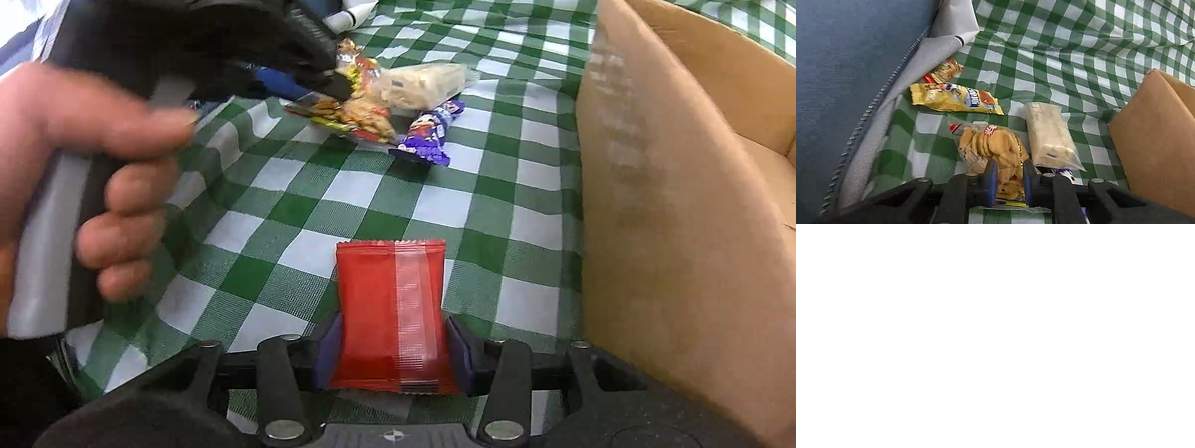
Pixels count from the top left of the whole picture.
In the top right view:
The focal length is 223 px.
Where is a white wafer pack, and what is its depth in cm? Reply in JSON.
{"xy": [1048, 135], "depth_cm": 21.8}
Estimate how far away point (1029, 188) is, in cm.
9.9
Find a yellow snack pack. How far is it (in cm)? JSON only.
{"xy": [954, 99], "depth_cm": 25.5}
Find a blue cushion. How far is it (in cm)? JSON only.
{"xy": [837, 61], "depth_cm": 11.8}
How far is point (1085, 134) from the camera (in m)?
0.326
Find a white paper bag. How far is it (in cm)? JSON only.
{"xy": [951, 1], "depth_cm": 30.6}
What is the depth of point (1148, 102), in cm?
26.6
